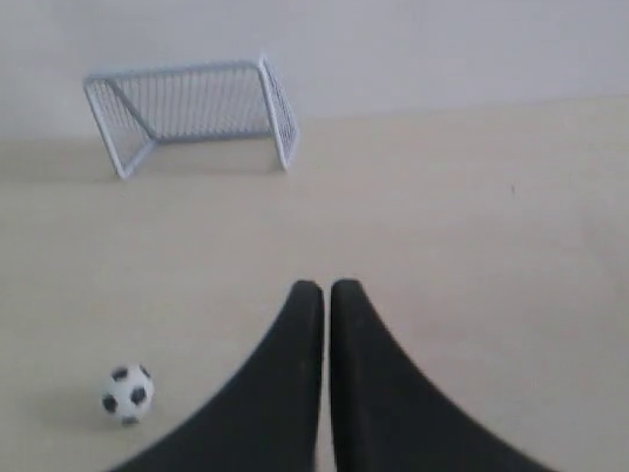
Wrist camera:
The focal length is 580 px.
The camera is 0.319 meters above the table.
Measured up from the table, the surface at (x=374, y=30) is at 0.119 meters.
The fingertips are 0.233 meters off the table.
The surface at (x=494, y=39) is 0.092 meters above the table.
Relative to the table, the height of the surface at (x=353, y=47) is 0.100 meters.
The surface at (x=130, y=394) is 0.031 meters above the table.
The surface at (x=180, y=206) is 0.000 meters above the table.
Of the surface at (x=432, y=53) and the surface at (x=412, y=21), the surface at (x=412, y=21) is higher.
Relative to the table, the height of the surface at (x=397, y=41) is 0.101 meters.
